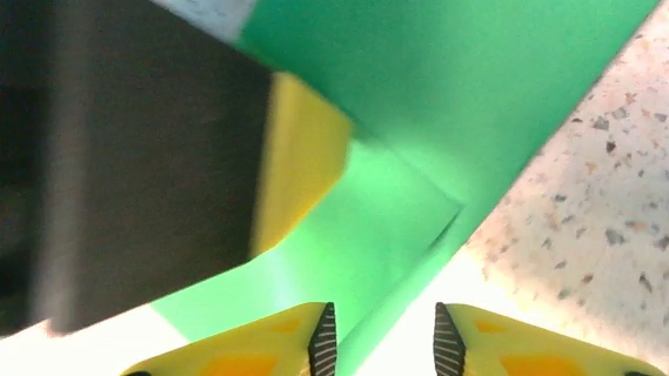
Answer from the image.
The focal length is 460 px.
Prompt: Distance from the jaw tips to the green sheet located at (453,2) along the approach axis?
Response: roughly 5.5 centimetres

